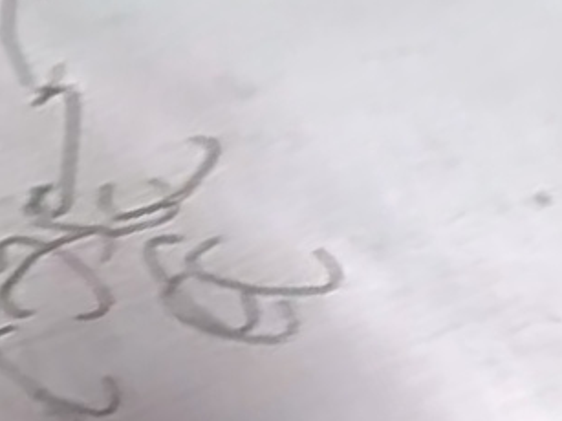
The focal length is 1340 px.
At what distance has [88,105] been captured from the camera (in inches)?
15.19

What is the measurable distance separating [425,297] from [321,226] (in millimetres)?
35

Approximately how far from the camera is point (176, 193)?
37.9 centimetres

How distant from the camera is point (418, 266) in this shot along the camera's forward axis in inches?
14.91

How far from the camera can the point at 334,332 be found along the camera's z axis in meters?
0.37

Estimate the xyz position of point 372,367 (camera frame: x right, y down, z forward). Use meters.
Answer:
(0.024, 0.042, 0.367)

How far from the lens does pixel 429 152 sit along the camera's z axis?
392 mm

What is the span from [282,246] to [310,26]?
0.07 m

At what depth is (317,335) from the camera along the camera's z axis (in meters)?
0.37

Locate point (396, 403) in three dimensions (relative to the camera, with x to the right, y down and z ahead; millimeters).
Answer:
(31, 52, 364)

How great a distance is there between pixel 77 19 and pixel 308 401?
0.430ft

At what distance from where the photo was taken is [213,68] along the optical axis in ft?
1.29

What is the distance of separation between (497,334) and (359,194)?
54mm

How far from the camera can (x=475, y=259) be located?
381 mm

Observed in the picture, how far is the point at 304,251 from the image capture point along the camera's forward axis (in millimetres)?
377

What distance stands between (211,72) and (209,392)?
3.75 inches

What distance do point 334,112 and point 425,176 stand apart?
32mm

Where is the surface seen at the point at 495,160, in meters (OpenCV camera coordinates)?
(0.060, -0.014, 0.393)
